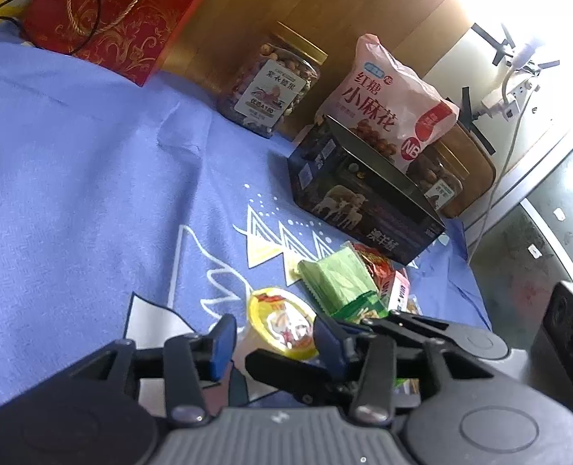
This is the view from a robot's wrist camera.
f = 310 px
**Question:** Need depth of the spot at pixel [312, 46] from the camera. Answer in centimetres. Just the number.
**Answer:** 36.9

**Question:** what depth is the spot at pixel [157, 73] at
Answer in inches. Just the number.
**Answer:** 14.6

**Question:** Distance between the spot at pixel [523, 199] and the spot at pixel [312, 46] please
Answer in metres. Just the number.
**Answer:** 0.677

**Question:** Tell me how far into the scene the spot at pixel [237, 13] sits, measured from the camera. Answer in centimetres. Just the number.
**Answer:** 38.8

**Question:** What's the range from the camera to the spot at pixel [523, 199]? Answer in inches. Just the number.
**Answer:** 25.5

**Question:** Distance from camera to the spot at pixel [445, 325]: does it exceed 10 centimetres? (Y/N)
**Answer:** Y

